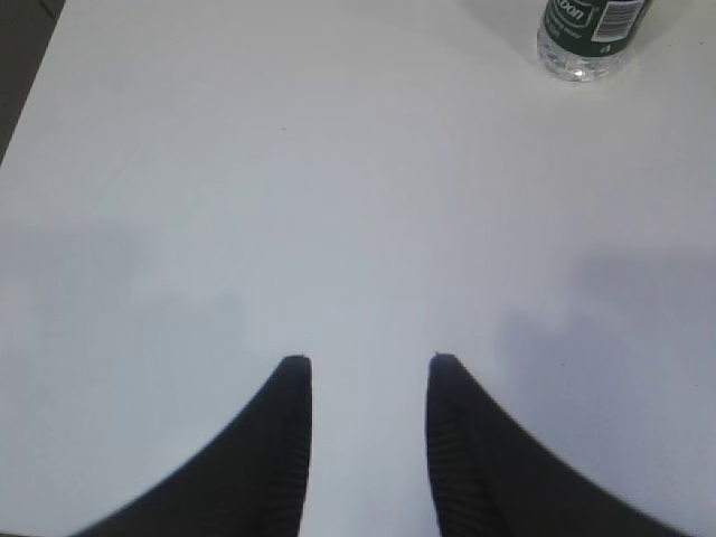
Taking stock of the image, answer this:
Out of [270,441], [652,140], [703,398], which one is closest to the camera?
[270,441]

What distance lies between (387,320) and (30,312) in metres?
0.216

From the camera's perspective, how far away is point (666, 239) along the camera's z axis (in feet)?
1.074

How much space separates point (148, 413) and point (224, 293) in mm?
78

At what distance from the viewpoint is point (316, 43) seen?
1.310 feet

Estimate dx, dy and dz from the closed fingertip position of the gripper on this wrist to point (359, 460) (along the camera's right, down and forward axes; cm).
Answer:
(-0.2, 7.9, 17.3)

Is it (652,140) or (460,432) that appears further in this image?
(652,140)

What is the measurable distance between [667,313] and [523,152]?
0.127 meters

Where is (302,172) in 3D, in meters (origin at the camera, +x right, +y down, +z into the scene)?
(-0.037, -0.052, 0.360)

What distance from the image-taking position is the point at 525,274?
32.4 cm

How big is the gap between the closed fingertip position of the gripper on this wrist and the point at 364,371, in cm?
19.3

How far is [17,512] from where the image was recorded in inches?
11.67

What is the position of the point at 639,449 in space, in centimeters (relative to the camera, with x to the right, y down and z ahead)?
(14.5, 10.2, 28.6)

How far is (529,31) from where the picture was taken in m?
0.390

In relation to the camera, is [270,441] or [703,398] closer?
[270,441]

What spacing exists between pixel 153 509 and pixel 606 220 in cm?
32.3

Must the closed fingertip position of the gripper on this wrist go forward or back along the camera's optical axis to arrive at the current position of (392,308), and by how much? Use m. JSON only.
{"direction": "forward", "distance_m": 0.202}

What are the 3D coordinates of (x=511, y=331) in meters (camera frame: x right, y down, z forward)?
(0.087, 0.045, 0.312)

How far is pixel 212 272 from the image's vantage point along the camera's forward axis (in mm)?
338

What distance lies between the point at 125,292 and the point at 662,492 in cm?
31.5

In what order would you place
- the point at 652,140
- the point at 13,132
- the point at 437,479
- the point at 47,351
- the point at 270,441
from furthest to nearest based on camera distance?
the point at 13,132, the point at 652,140, the point at 47,351, the point at 437,479, the point at 270,441

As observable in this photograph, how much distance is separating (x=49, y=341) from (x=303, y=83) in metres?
0.231

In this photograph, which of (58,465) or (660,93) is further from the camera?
(660,93)

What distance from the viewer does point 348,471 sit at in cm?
29.2

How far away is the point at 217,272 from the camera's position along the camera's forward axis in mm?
338

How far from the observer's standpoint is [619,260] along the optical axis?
32.4 centimetres

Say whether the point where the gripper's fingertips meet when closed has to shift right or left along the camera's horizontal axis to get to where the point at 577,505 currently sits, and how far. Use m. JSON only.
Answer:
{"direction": "right", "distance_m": 0.024}
